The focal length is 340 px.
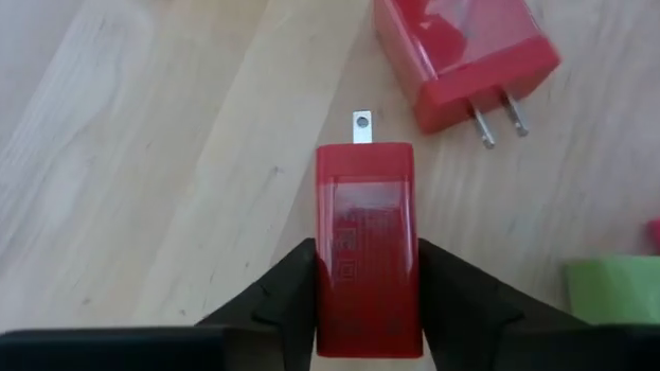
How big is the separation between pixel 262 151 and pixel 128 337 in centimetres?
11.4

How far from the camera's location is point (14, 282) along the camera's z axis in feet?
0.475

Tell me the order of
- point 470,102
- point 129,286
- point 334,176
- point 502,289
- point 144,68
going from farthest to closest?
point 144,68, point 129,286, point 470,102, point 334,176, point 502,289

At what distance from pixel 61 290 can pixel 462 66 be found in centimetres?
17.9

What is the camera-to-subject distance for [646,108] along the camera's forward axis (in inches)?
5.12

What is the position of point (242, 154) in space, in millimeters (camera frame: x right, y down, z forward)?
(-37, -13, 145)

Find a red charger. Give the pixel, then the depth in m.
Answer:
(367, 245), 0.090 m

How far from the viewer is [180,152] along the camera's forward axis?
149 millimetres

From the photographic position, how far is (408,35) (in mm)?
118

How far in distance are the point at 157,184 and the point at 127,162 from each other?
0.018 metres

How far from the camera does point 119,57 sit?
16.2 cm

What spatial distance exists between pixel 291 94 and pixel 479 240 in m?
0.096

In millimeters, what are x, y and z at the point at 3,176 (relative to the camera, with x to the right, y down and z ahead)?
(-150, -4, 156)

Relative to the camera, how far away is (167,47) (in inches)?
6.30

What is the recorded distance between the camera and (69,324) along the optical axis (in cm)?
13.9

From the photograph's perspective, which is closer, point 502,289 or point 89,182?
point 502,289

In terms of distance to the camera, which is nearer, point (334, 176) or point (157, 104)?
point (334, 176)

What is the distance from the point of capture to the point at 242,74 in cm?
15.3
